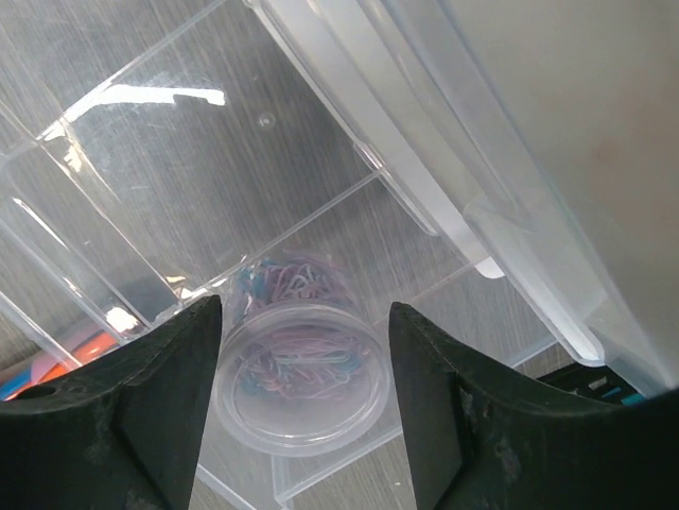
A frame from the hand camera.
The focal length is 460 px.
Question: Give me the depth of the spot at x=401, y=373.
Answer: 4.9 inches.

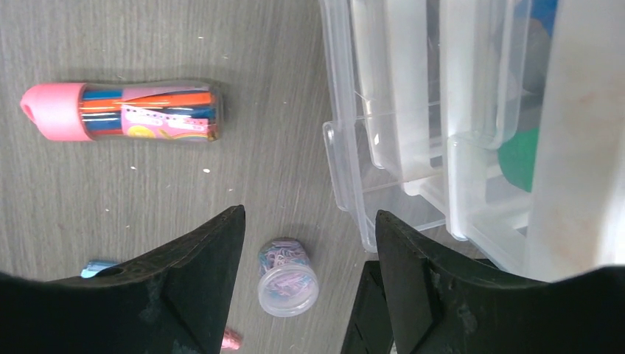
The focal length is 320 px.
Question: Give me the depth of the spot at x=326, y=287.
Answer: 15.3 inches.

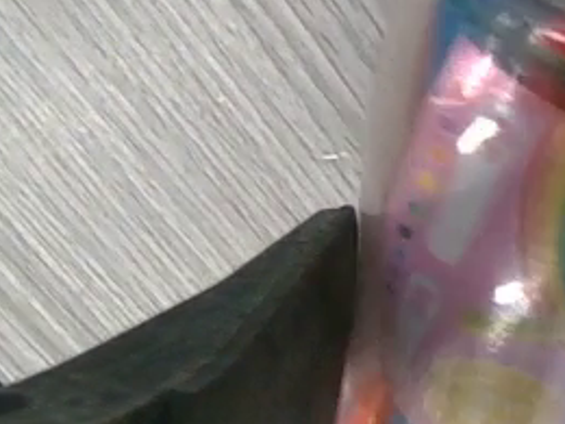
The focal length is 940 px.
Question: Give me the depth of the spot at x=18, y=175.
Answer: 7.9 inches.

